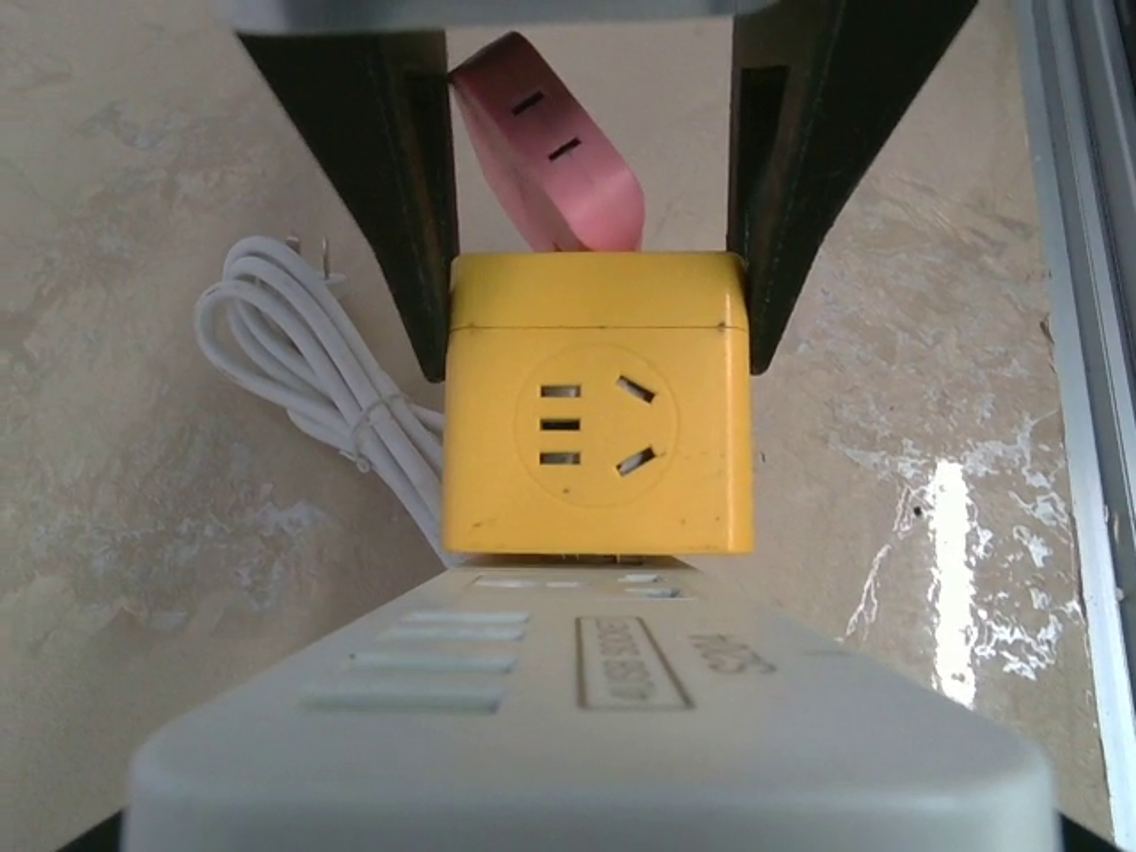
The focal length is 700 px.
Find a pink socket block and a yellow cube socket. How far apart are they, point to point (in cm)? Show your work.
Pink socket block: at (561, 181), depth ≈ 13.4 cm
Yellow cube socket: at (597, 368), depth ≈ 13.1 cm
Gap in the image plane ≈ 3.7 cm
Depth gap = 13.4 − 13.1 = 0.3 cm
Distance = √(gap in the image plane² + depth gap²) = √(3.7² + 0.3²) = 3.7 cm
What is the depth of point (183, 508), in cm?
26.1
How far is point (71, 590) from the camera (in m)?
0.249
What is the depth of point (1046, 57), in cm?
35.0
